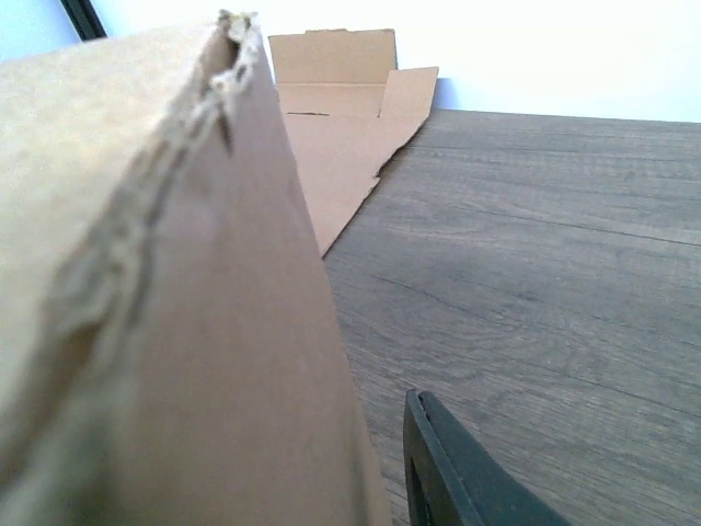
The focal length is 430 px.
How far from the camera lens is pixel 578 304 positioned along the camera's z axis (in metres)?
0.234

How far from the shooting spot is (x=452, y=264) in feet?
0.898

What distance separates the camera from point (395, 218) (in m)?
0.321

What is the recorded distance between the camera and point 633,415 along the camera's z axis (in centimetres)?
18.4

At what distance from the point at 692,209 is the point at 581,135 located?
123 millimetres

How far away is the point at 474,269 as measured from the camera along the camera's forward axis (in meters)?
0.268

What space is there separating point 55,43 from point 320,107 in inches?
18.51

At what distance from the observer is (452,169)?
1.184 ft

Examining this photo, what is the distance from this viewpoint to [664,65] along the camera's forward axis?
372mm

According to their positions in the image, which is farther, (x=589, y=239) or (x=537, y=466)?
(x=589, y=239)

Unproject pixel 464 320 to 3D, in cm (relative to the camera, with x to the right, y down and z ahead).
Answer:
(6.5, 3.2, 23.9)

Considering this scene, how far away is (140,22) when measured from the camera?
0.635 m

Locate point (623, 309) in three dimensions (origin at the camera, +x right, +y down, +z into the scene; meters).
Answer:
(0.147, 0.025, 0.226)

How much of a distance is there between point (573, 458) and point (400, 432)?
0.238ft

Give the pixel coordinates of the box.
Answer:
[219,329]

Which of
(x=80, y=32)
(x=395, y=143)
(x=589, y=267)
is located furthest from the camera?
(x=80, y=32)

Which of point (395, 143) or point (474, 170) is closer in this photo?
point (474, 170)

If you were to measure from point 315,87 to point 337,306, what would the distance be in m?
0.370
